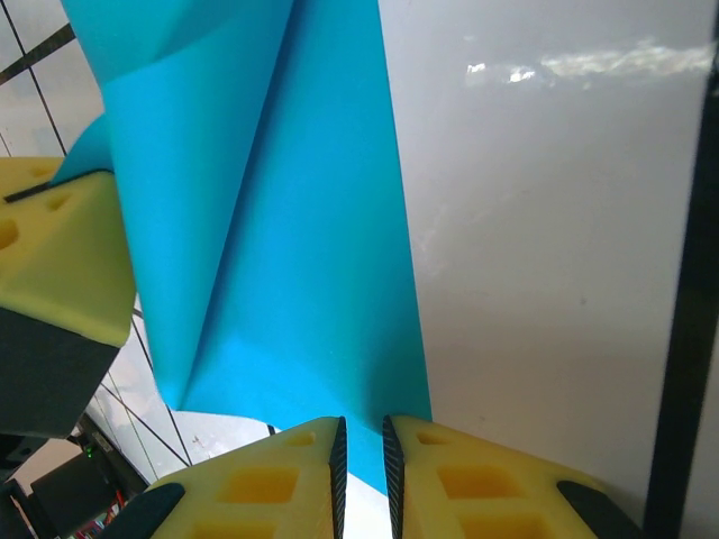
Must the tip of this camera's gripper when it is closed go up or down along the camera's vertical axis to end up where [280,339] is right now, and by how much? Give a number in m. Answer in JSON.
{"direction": "up", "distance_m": 0.019}

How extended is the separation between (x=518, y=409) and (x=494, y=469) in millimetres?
10

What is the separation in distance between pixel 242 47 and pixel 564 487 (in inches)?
3.04

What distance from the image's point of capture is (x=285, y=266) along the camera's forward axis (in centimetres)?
9.4

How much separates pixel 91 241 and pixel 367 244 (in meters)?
0.066

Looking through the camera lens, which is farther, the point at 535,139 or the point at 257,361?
the point at 257,361

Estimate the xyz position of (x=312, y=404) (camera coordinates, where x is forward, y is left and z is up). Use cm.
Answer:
(11.0, 1.2, -3.3)

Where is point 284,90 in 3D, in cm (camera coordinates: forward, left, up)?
(7.3, 1.2, 3.0)

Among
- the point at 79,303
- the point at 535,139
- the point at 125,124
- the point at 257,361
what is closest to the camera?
the point at 535,139

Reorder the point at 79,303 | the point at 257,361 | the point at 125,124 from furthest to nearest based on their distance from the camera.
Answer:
the point at 257,361 → the point at 79,303 → the point at 125,124

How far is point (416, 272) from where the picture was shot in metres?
0.071

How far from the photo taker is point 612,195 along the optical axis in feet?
0.155

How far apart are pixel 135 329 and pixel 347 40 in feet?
0.598

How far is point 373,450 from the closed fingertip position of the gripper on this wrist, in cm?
1.0

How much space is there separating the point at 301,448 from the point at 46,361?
64 millimetres

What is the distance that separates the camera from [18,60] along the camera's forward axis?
0.534 ft

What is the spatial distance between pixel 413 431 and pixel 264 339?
4.9 cm

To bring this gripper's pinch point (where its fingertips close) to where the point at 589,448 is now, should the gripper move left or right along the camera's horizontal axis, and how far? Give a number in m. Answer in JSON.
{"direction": "right", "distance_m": 0.030}

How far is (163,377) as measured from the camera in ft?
0.398

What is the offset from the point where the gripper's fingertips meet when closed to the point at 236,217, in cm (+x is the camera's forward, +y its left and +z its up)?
(0.5, 2.9, 4.7)

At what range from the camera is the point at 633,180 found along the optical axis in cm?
4.5

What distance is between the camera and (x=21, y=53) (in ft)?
0.518

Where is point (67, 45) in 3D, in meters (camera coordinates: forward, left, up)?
(0.128, 0.085, 0.067)

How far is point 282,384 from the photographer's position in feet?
0.386

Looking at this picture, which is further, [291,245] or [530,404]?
[291,245]

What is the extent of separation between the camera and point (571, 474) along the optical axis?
0.064 m

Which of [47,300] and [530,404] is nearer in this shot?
[530,404]
